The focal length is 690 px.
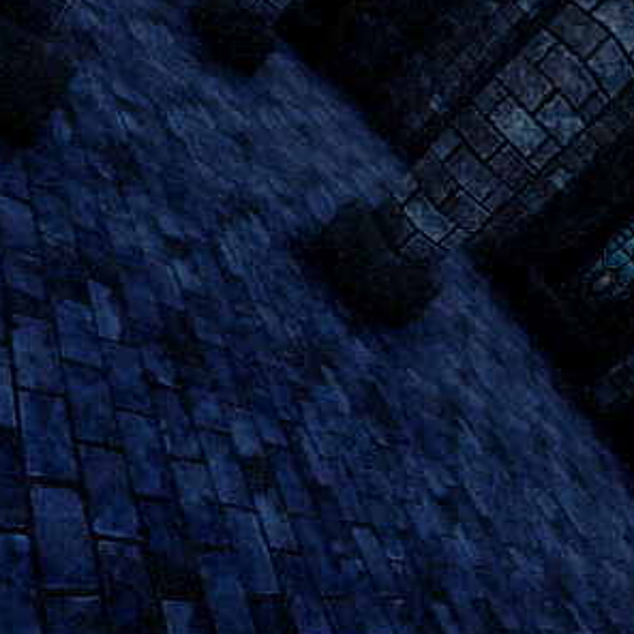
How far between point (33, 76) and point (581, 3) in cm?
331

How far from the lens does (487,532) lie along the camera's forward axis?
3995 mm

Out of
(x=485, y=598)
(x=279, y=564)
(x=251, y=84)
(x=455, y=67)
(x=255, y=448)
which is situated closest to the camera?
(x=279, y=564)

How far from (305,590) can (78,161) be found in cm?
251

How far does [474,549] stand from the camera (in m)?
3.72

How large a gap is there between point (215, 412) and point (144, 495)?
69 centimetres

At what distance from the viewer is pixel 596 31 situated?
4.35 metres

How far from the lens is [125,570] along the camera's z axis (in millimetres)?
2026

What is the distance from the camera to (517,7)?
444 inches

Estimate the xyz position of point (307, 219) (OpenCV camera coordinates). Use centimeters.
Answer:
(-8, -78, 584)

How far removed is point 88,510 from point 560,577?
3.34 m

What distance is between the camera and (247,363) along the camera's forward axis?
3444 mm

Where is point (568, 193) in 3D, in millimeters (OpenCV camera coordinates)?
(3542, -1670, 9848)

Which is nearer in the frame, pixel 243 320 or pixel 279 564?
pixel 279 564

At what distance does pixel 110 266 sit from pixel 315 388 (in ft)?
4.16

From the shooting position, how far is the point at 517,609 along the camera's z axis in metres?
3.57

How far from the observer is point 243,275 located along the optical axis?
4155 millimetres

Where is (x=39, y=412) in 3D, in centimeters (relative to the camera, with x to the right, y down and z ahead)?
(-92, 33, 226)

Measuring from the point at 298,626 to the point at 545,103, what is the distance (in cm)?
357

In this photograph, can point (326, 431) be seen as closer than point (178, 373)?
No

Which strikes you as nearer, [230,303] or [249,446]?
[249,446]

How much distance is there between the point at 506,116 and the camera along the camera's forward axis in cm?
460

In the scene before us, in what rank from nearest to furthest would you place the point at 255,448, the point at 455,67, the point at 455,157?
the point at 255,448
the point at 455,157
the point at 455,67
